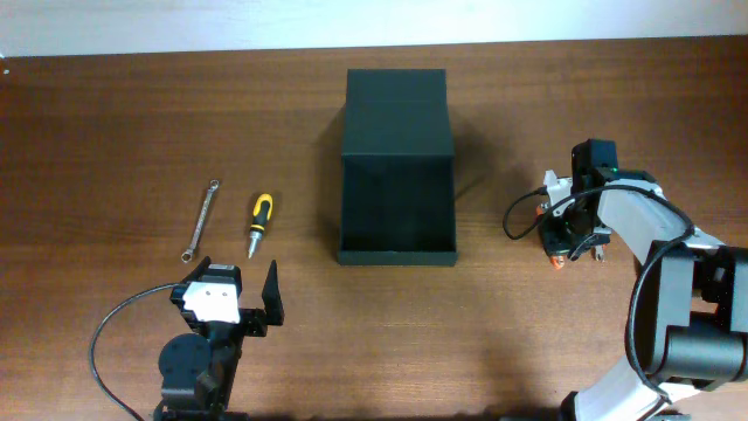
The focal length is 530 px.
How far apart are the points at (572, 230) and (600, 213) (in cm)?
13.0
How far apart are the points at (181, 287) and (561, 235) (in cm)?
56.5
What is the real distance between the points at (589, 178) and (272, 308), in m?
0.449
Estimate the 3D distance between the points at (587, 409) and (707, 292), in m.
0.228
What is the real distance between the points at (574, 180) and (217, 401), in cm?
57.4
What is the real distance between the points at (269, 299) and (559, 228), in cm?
45.5
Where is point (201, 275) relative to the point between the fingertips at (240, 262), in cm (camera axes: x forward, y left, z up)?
-0.6, 5.3, -1.8
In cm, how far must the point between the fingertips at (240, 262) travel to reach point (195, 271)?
6.3
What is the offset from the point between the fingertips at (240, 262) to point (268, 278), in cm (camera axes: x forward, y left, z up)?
-4.2, -4.9, -1.8
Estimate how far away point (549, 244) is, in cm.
83.8
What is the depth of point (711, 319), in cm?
48.9
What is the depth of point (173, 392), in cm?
55.8
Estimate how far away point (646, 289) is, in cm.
49.8
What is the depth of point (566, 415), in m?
0.705
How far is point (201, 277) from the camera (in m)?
0.760
